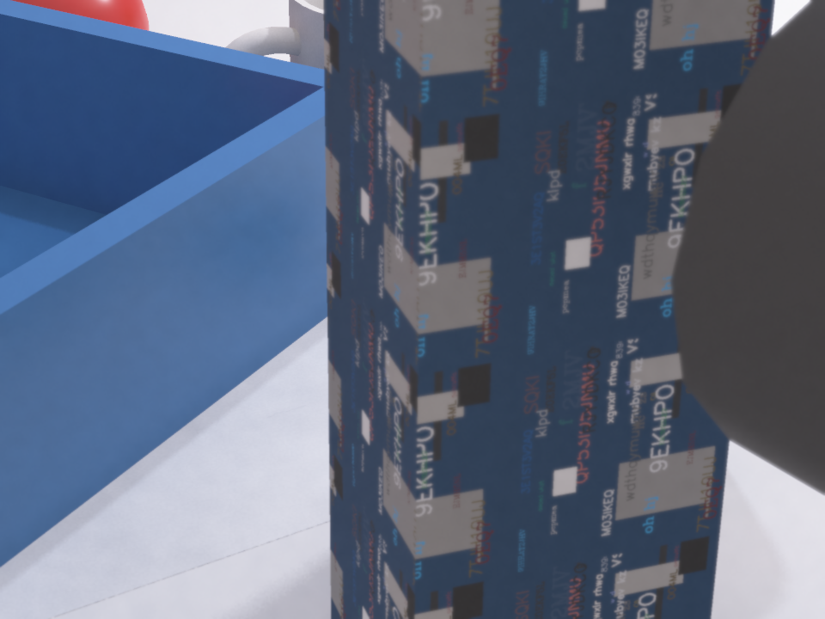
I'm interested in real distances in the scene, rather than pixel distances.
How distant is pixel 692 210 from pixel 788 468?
5.1 centimetres

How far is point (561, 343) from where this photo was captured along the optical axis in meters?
0.409

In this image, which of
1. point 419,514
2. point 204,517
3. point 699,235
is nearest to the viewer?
point 699,235

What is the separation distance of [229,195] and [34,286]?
0.089 meters

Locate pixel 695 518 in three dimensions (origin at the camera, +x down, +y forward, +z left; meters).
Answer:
(0.049, 0.445, -0.066)

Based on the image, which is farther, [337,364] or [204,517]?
[204,517]

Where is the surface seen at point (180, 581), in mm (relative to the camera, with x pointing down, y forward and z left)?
(75, 526, 64)

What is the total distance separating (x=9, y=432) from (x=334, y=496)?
9.7 centimetres

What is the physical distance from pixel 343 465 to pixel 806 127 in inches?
8.10

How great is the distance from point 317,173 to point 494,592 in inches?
9.09

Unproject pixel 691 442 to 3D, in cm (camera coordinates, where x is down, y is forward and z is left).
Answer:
(3.0, 43.4, -6.3)

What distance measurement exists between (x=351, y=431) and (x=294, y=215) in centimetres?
17.8

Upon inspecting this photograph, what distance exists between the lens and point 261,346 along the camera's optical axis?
2.058 feet

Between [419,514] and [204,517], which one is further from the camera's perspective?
[204,517]

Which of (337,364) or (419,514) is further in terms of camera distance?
(337,364)

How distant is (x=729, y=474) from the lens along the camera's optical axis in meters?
0.576

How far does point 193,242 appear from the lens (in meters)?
0.576

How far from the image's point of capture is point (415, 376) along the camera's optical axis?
1.320ft

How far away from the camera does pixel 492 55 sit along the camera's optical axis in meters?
0.372

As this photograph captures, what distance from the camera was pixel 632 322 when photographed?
41.3cm

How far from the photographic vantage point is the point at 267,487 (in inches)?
22.32

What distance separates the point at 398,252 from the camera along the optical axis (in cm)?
40.1

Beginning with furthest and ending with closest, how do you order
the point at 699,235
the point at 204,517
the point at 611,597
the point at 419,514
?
the point at 204,517 > the point at 611,597 > the point at 419,514 > the point at 699,235
